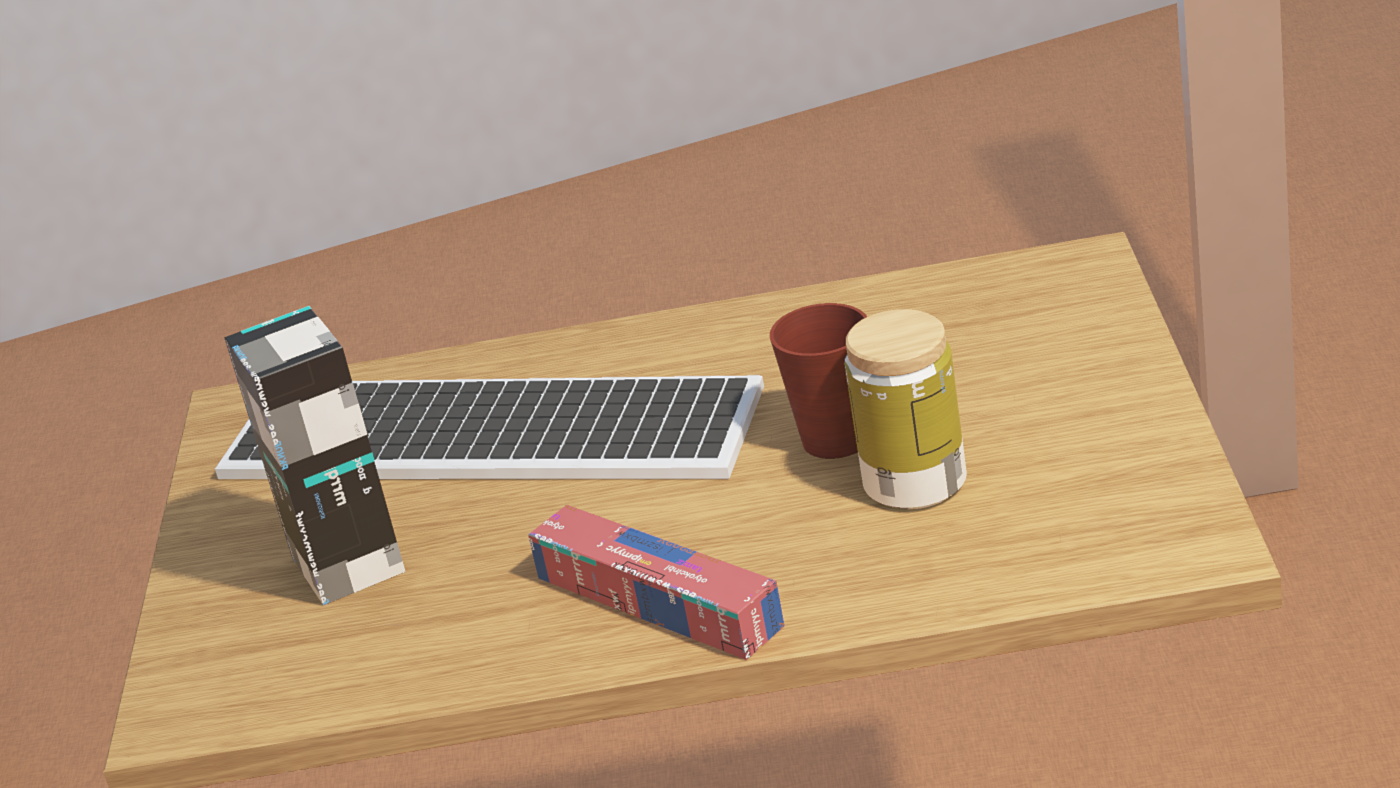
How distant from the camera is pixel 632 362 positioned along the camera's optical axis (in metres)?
2.033

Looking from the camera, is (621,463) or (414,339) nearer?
(621,463)

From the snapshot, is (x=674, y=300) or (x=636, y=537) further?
(x=674, y=300)

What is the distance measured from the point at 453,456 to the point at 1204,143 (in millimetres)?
1442

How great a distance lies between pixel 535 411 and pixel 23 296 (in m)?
2.582

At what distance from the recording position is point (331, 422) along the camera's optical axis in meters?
1.741

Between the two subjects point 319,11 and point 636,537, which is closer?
point 636,537

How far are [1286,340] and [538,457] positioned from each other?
1.586 meters

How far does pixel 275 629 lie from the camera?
1788mm

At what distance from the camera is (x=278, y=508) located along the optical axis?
1832 mm

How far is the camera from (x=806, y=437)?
1860 mm

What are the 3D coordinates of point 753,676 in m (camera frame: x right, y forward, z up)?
(0.037, 1.670, -0.195)

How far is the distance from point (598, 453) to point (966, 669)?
1.333m

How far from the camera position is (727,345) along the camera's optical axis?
2031 mm

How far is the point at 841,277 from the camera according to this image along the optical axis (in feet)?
13.238

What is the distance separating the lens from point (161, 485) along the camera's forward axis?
3823 mm

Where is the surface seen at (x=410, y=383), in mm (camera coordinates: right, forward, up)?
(-243, 2029, 9)

